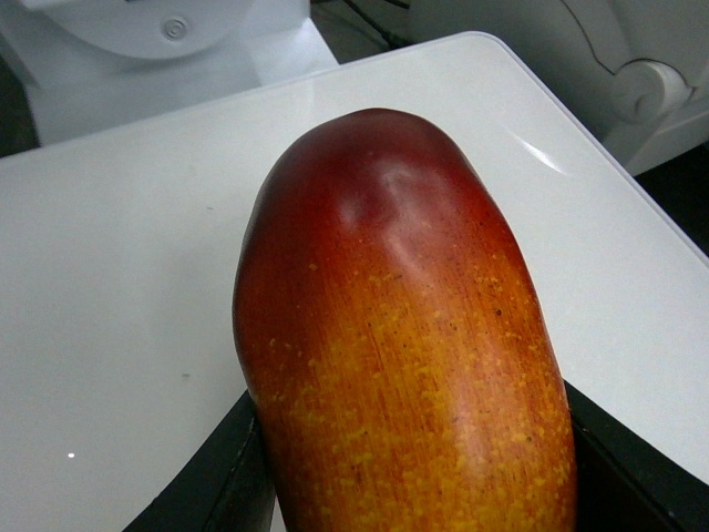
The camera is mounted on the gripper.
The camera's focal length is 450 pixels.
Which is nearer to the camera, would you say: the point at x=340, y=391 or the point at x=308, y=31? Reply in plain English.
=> It looks like the point at x=340, y=391 is nearer.
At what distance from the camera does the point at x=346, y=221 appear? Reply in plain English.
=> Maybe 73 millimeters.
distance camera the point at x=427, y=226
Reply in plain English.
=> It's about 73 millimeters away.
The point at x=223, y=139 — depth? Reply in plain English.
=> The depth is 211 millimeters.
